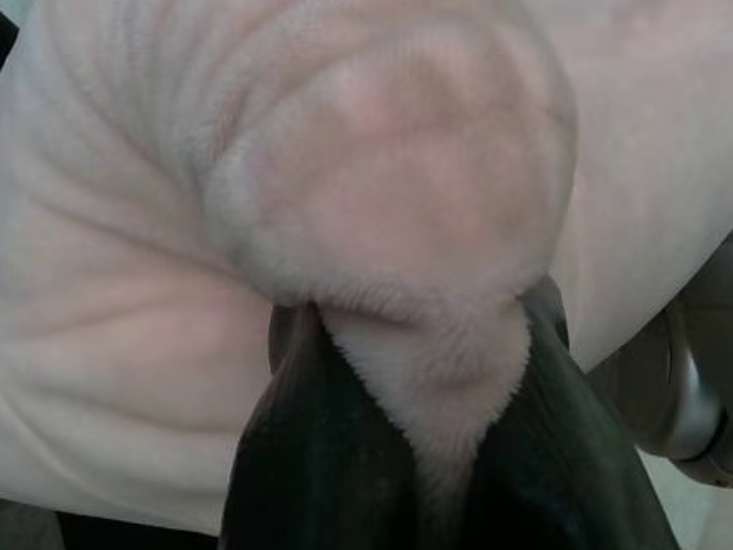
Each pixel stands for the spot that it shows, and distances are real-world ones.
Between the spot at (685, 349) and the spot at (527, 331), what's the distance? Reply in plain English. 25.3 cm or so.
How much distance lies between the spot at (156, 5) and the spot at (378, 50), point to point? Reply in plain English. Around 4.7 cm.
I'd like to know which is nearer the camera: the spot at (685, 349) or the spot at (393, 106). Reply in plain English. Closer: the spot at (393, 106)
Is the spot at (156, 5) or the spot at (378, 50) the nearer one? Reply in plain English. Closer: the spot at (378, 50)
how far apart the spot at (393, 106) and the spot at (329, 7)
Reply in plain English. Around 1.6 cm, point to point.
depth of the spot at (246, 56)
Reply in plain English. Somewhere near 7.3 cm.
So how far away from us is the spot at (329, 7) in this picture? Reply in plain English. Approximately 6.9 cm.
